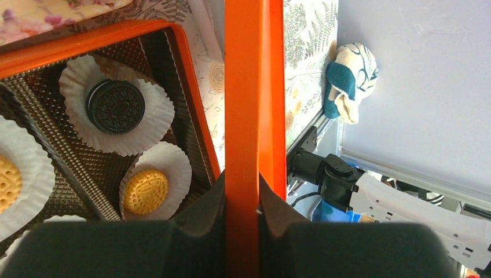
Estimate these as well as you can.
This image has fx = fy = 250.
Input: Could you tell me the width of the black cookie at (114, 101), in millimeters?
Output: 45 millimetres
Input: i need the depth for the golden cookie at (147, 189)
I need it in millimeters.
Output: 252 millimetres
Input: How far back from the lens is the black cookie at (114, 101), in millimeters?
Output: 200 millimetres
